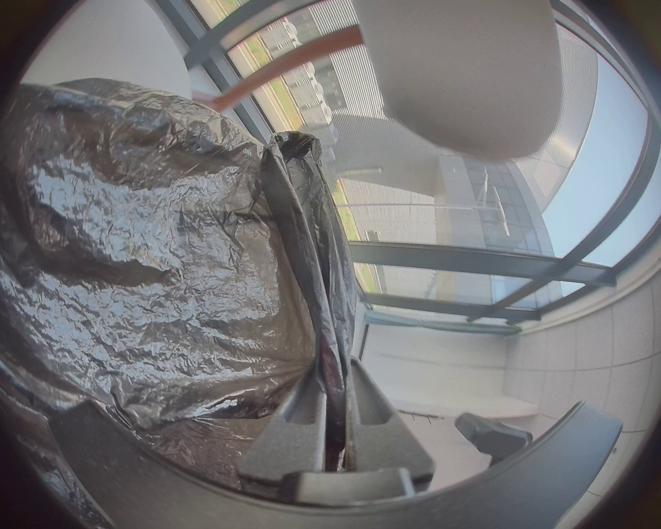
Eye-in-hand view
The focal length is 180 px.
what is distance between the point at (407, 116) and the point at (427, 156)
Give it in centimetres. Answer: approximately 20.6 centimetres
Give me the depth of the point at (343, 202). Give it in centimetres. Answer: approximately 105.4 centimetres
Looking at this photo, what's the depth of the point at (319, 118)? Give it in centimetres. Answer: approximately 60.7 centimetres
